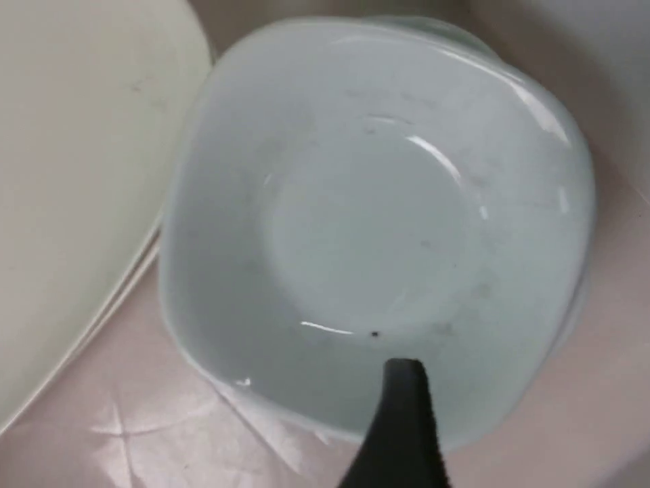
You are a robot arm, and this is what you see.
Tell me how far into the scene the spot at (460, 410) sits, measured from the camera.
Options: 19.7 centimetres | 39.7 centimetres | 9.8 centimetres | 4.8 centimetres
19.7 centimetres
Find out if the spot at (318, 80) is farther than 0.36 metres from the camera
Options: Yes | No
No
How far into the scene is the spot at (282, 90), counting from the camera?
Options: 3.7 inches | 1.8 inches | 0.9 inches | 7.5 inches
7.5 inches
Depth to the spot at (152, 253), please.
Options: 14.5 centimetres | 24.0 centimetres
24.0 centimetres
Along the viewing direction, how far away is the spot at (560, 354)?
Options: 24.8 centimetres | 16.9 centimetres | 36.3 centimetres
24.8 centimetres
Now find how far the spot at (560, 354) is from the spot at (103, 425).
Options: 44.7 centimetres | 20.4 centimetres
20.4 centimetres
